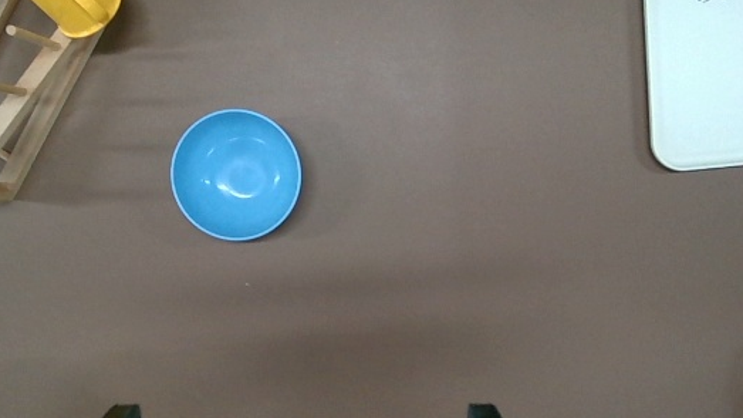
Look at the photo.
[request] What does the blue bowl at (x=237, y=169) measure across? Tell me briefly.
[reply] The blue bowl at (x=237, y=169) is roughly 13.6 cm across.
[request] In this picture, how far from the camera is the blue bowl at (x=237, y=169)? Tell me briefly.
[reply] The blue bowl at (x=237, y=169) is at a depth of 60.3 cm.
